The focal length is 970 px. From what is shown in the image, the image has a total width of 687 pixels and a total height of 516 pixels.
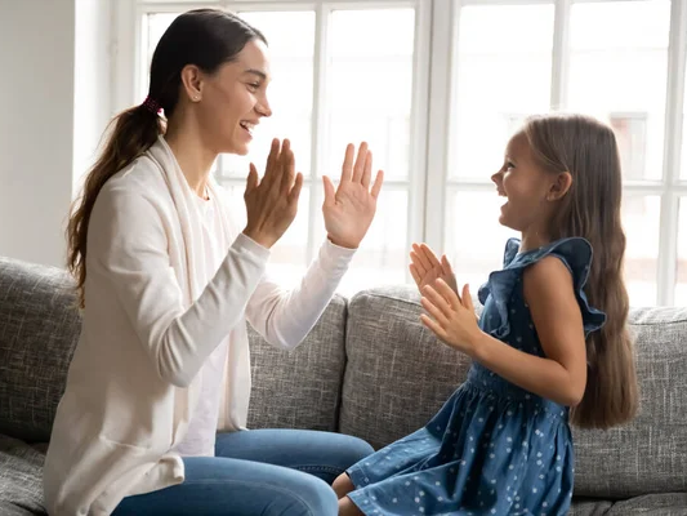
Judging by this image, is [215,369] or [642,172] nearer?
[215,369]

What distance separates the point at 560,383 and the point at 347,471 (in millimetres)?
474

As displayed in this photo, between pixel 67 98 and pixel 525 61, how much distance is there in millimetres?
1434

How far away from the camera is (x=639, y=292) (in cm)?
290

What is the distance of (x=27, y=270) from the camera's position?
2.52 m

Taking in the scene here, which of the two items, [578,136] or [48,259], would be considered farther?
[48,259]

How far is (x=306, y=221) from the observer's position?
3.14m

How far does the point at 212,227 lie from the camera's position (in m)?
1.94

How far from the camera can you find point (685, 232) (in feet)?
9.32

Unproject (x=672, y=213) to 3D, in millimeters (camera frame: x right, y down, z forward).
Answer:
(951, -129, 2817)

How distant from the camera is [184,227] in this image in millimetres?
1763

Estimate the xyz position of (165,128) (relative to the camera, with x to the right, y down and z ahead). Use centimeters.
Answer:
(-35, -26, 191)

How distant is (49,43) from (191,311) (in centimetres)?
181

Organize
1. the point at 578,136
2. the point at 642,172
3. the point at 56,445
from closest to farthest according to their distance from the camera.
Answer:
1. the point at 56,445
2. the point at 578,136
3. the point at 642,172

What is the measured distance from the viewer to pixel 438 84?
298 cm

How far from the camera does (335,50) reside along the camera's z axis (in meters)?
3.09

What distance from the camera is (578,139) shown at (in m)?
1.95

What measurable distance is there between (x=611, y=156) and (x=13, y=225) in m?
2.02

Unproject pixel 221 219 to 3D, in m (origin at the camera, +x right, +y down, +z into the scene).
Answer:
(-0.25, -0.08, 1.98)

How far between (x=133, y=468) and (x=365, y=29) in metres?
1.86

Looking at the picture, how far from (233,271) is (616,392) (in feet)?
2.79

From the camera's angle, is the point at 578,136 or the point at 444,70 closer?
the point at 578,136

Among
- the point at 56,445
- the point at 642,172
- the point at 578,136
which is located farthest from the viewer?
the point at 642,172
